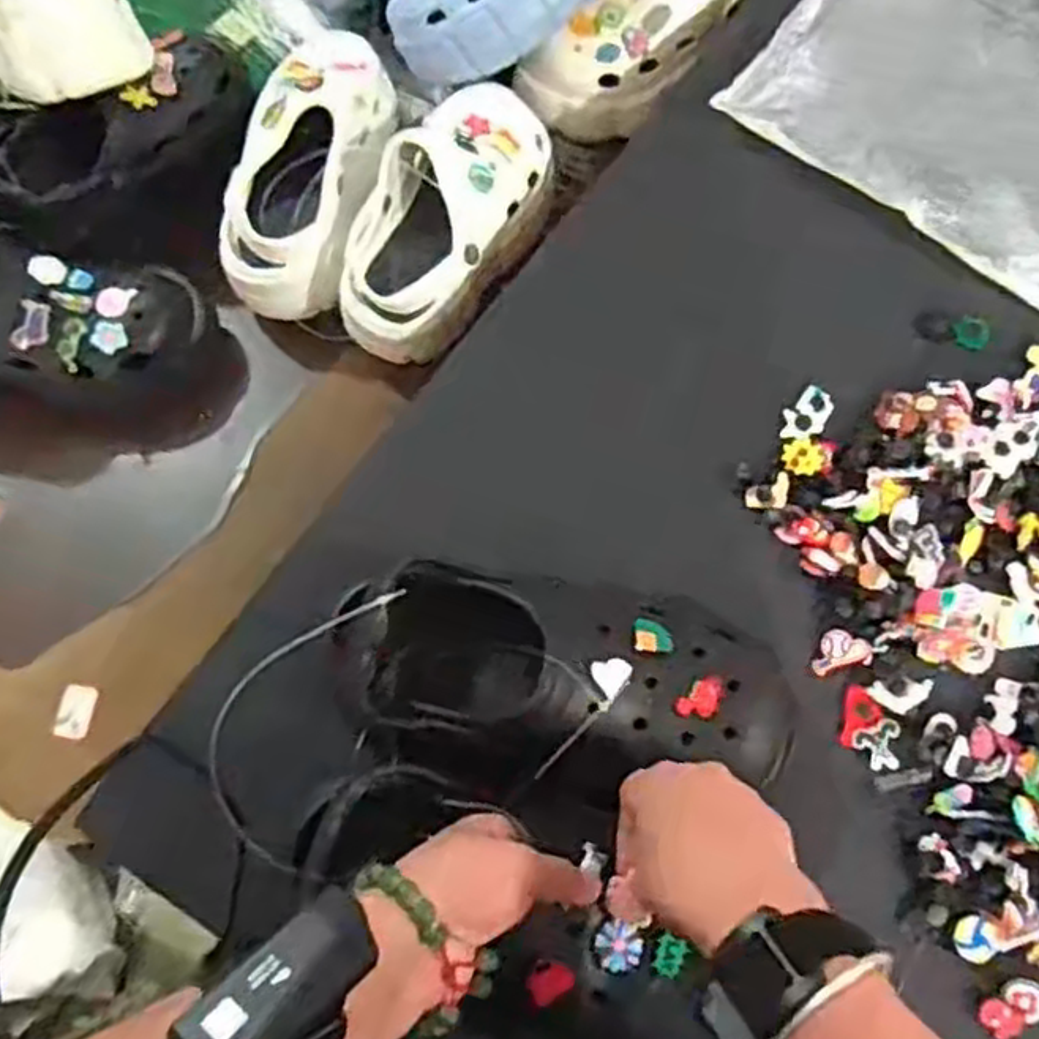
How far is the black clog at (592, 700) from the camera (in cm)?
57.0
